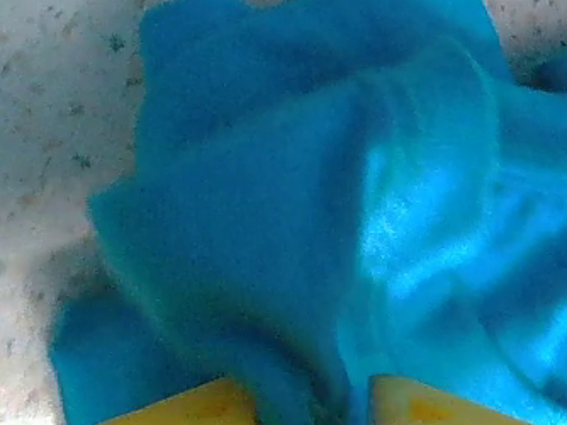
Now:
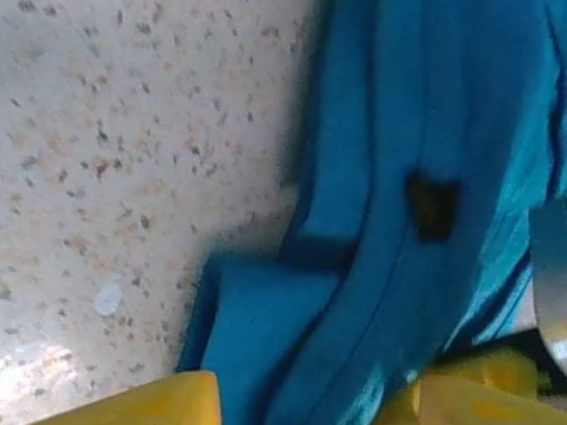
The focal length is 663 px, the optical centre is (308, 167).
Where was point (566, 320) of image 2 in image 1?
moved
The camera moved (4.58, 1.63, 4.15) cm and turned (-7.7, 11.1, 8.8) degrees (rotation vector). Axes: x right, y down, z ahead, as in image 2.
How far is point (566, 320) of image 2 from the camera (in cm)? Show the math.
Same point in image 1: it moved, so can't triangulate
Depth by eye ≈ 12.1 cm
